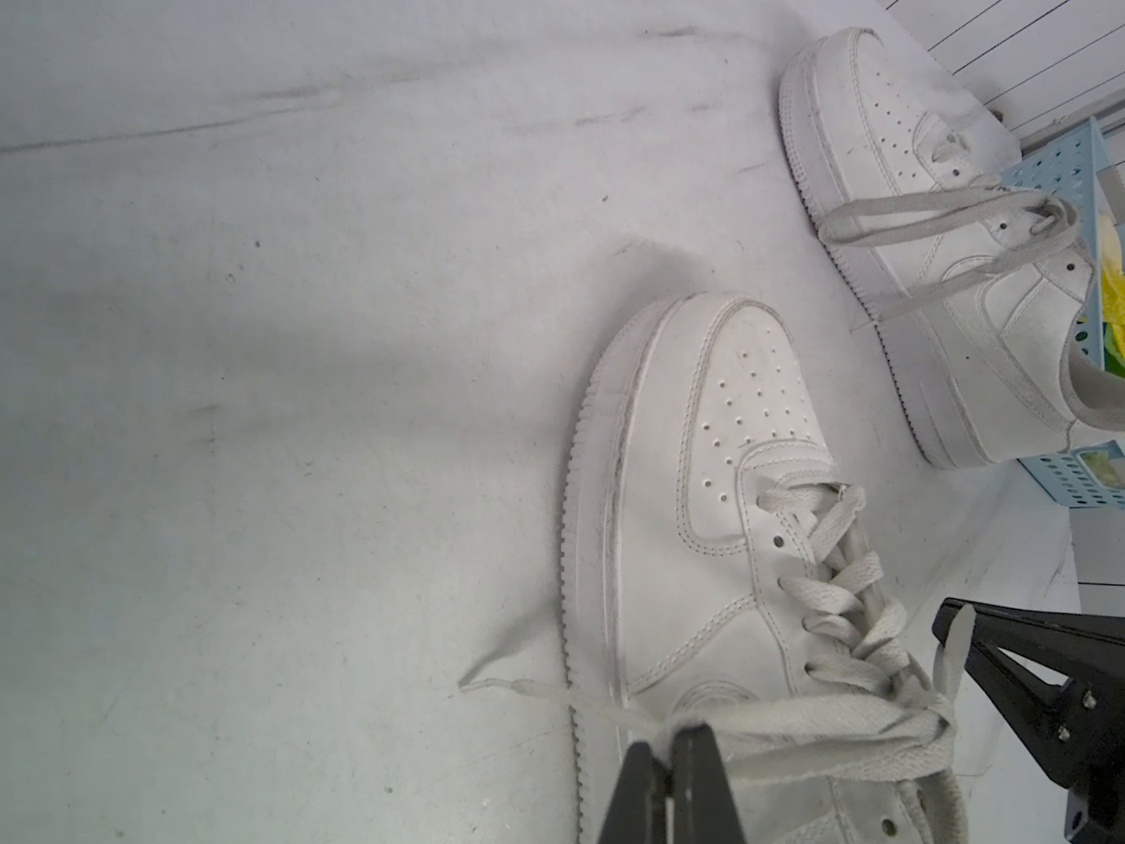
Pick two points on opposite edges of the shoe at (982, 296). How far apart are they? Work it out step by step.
Actual size ≈ 25.3 cm
Opposite edges: (855, 29), (1056, 452)
Apparent size = sqrt((1056 - 855)^2 + (452 - 29)^2) = 468 px
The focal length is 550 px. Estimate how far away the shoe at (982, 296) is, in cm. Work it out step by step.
Distance = focal length * actual size / apparent size = 550 * 25.3 / 468 = 29.7 cm
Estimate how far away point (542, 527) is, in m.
0.200
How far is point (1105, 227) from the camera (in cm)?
51.6
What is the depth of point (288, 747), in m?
0.147
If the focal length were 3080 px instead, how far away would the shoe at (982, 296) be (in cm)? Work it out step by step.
Distance = focal length * actual size / apparent size = 3080 * 25.3 / 468 = 166.5 cm
